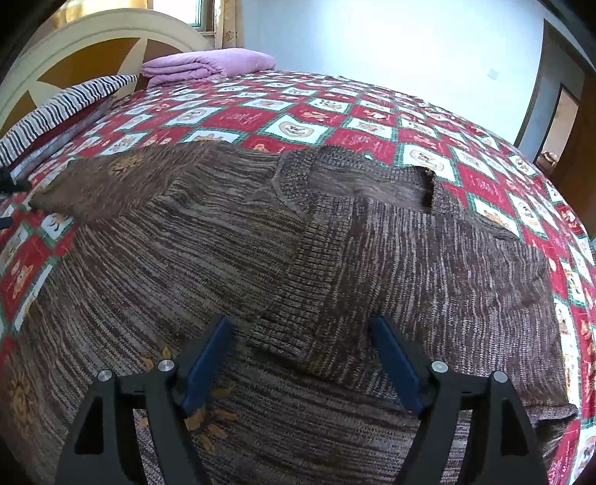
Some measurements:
**Question:** Does the camera see the folded pink blanket @ (208, 65) at a greater distance than the brown knitted sweater @ (231, 238)?
**Answer:** yes

**Question:** Find the distance between the surface at (397, 204) and the camera. (Unit: centimetres)
**Answer:** 18.6 centimetres

**Question:** From this vantage point, how far off is the surface at (173, 217), in centimetres?
**Answer:** 15.8 centimetres

